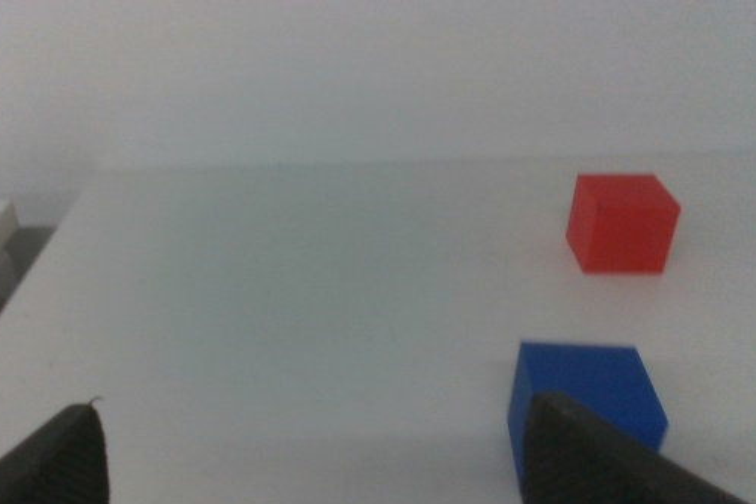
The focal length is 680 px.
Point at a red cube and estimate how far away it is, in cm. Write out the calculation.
Position in the image: (626, 211)
Endpoints: (622, 271), (624, 174)
Size in pixels = √((624 − 622)² + (271 − 174)²) = 97 px
True size ≈ 6.6 cm
Depth = focal length × true size / size in pixels = 680 × 6.6 / 97 = 46.3 cm
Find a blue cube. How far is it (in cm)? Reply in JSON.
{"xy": [596, 373], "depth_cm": 30.3}
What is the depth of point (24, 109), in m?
0.62
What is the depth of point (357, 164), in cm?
64.1
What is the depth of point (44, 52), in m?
0.59
